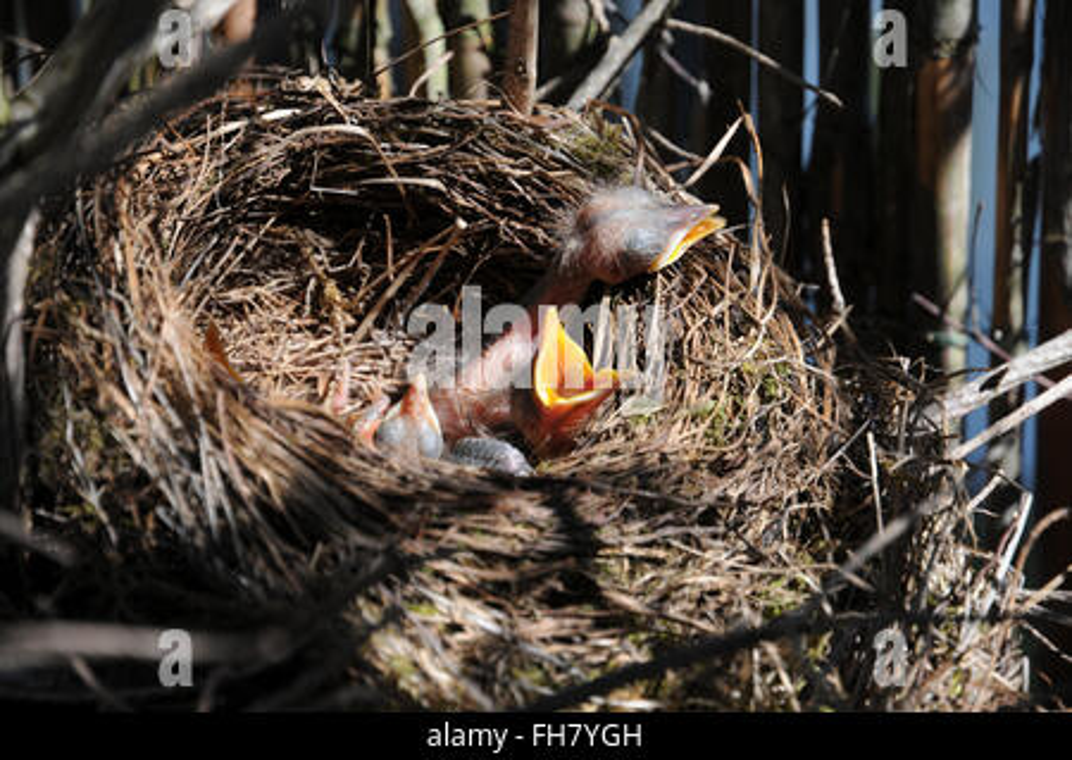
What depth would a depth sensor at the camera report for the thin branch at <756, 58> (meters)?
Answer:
0.393 m
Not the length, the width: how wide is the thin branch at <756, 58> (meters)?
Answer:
0.002 m
